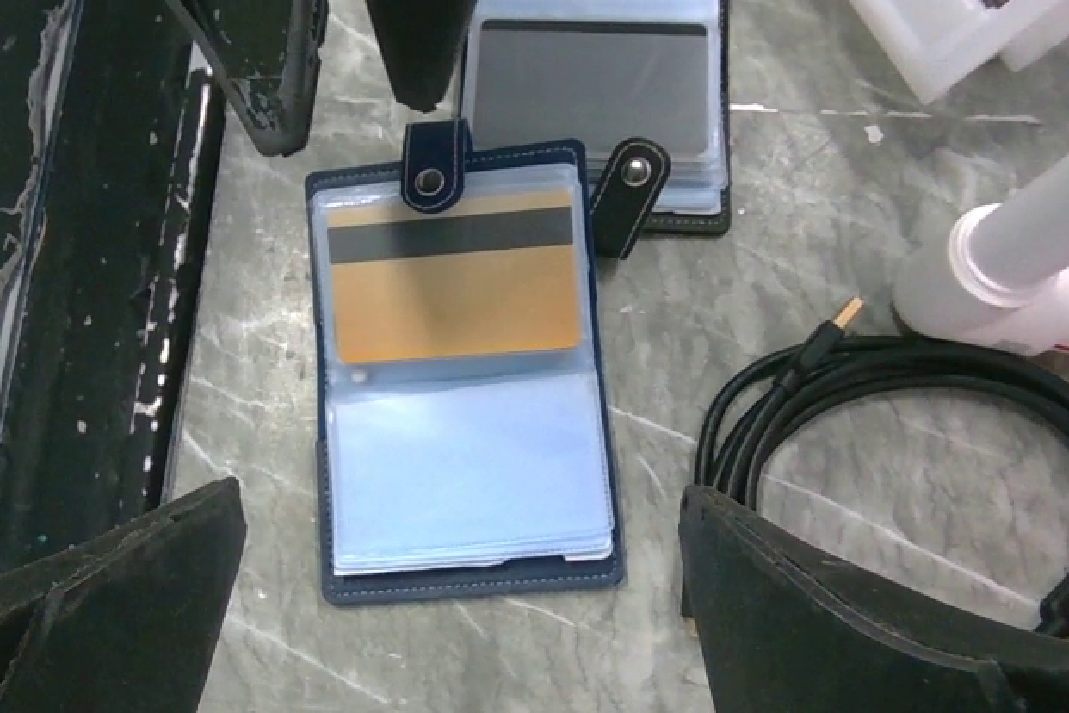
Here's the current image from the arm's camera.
1. which one's actually smaller, the card holder at 463,455 or the gold credit card?
The gold credit card.
2. To drag the gold credit card across to the card holder at 463,455, does it go up or down in the image?
Down.
